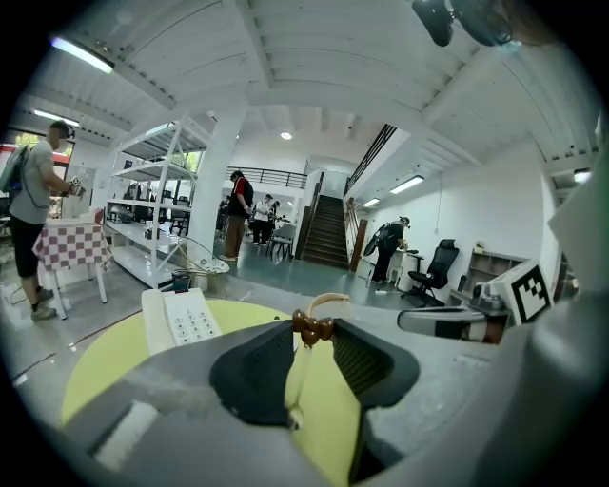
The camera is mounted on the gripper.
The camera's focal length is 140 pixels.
Q1. What's the depth to pixel (269, 182) (m)? A rough figure will do.
A1. 6.3 m

Q2. Find the distance between pixel (283, 126) and the camera. Report lengths in m. A rough figure will do.
A2. 5.4 m

Q3. What is the direct line distance between pixel (344, 252) and pixel (283, 126) (m)? A rough figure will do.
A3. 6.3 m

Q4. Report the depth value at pixel (344, 252). Report lengths in m. A rough figure will do.
A4. 3.6 m

